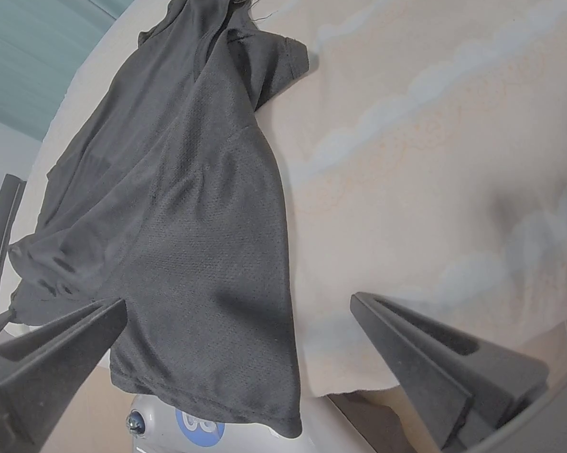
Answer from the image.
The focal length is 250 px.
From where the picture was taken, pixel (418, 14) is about 10 centimeters away.
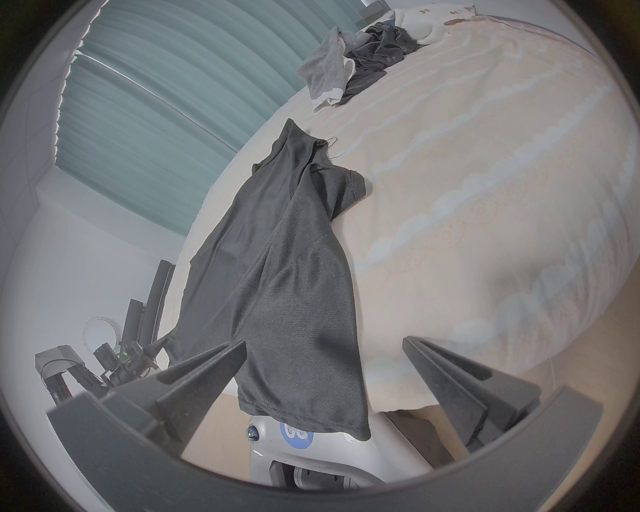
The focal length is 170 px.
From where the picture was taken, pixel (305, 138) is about 28 centimeters away.
